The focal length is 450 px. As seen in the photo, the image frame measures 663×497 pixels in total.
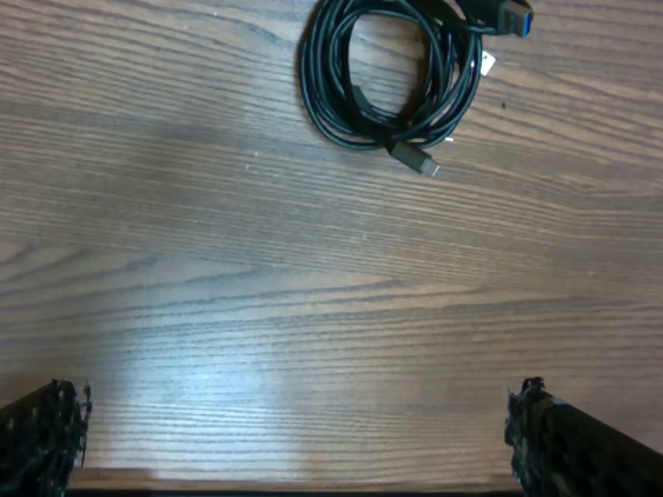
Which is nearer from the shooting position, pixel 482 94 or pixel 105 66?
pixel 105 66

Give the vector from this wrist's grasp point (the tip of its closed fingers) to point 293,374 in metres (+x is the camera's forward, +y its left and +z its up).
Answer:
(0.260, 0.023, -0.066)

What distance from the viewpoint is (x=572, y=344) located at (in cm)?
39.9

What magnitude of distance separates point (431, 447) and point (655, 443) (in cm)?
23.4

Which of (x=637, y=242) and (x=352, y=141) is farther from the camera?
(x=637, y=242)

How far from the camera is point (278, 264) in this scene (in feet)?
1.065

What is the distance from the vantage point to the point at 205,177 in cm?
29.6

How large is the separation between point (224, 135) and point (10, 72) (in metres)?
0.131

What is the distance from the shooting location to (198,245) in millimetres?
309

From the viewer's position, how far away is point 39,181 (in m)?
0.275

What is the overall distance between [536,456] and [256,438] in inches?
12.46

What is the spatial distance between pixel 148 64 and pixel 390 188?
7.03 inches

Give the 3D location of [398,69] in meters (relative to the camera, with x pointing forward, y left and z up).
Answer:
(0.300, -0.044, 0.119)

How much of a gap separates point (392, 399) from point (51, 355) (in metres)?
0.268

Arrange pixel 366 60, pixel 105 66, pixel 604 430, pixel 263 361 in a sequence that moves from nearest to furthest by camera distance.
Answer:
pixel 604 430
pixel 105 66
pixel 366 60
pixel 263 361

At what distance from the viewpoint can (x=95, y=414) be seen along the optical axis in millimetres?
332

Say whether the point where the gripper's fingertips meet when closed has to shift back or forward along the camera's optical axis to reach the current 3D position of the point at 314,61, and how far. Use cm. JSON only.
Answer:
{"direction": "forward", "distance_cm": 18.0}

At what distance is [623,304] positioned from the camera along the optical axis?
1.302 ft

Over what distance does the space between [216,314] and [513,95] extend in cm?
26.3

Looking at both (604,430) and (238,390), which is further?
(238,390)

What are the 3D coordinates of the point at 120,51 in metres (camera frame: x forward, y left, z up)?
(0.263, 0.128, 0.120)

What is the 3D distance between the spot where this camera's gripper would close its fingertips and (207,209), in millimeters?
230

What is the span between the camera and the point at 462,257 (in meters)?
0.353

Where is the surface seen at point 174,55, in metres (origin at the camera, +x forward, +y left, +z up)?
(0.270, 0.097, 0.119)

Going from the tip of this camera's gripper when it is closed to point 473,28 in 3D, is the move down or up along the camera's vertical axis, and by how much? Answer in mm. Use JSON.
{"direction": "up", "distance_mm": 146}

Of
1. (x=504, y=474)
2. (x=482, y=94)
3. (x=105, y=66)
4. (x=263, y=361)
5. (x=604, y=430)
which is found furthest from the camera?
(x=504, y=474)

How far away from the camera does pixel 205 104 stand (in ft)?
0.926
